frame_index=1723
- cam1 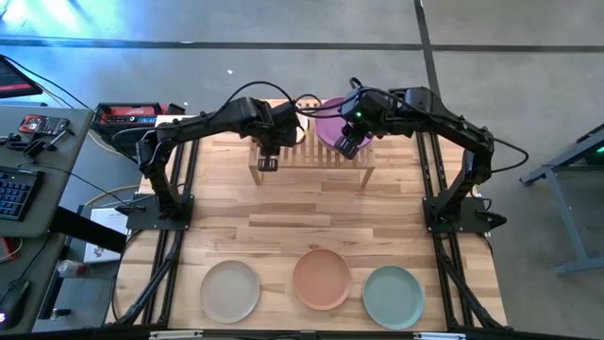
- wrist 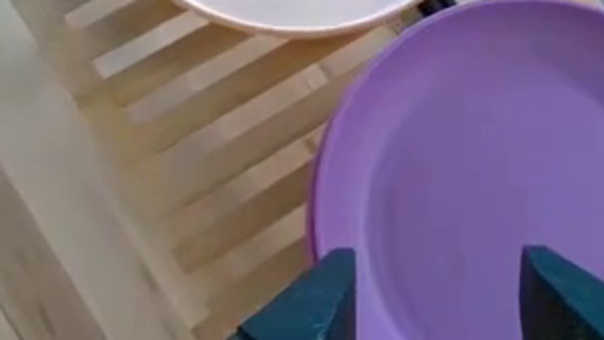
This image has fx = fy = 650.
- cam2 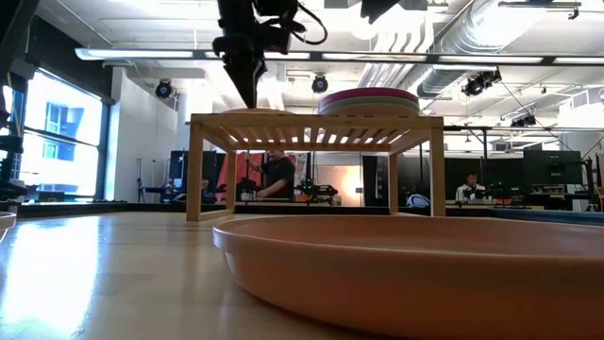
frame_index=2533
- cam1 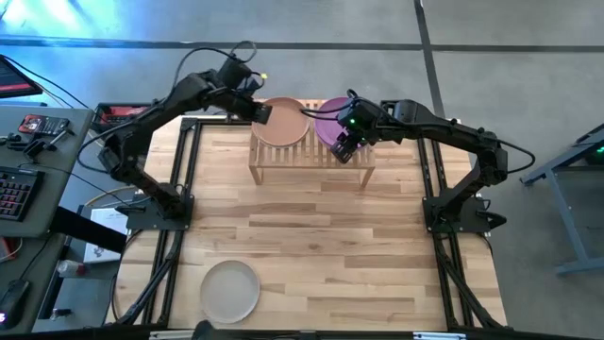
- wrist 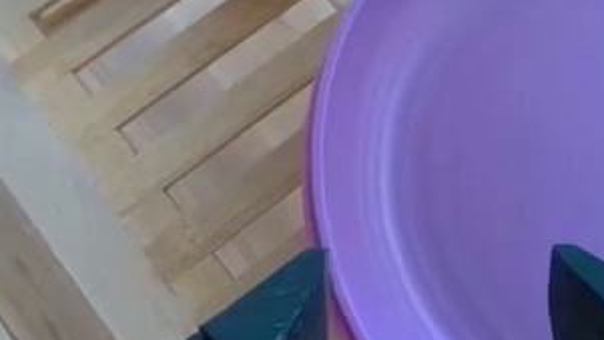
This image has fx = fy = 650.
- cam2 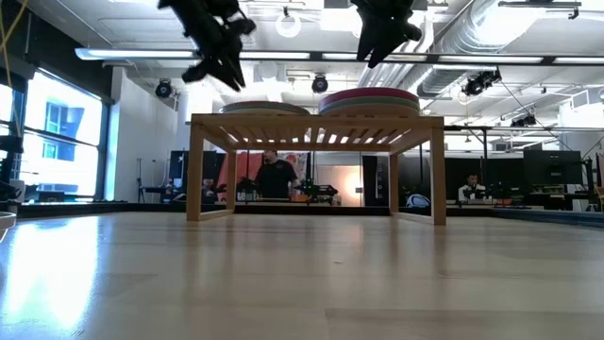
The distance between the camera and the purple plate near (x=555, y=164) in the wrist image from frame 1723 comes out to twenty-seven centimetres.
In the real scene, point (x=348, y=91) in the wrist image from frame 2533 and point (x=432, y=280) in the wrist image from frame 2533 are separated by six centimetres, point to point.
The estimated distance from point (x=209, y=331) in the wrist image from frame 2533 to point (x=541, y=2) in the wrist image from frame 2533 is sixteen centimetres.
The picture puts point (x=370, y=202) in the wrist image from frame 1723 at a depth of twenty-five centimetres.
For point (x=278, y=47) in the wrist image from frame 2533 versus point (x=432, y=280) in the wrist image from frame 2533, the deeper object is point (x=278, y=47) in the wrist image from frame 2533.
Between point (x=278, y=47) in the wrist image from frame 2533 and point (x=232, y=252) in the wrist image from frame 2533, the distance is eight centimetres.
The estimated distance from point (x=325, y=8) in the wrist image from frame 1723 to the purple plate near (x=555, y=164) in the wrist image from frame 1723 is thirteen centimetres.
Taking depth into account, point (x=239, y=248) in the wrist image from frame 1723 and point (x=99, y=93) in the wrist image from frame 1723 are nine centimetres apart.
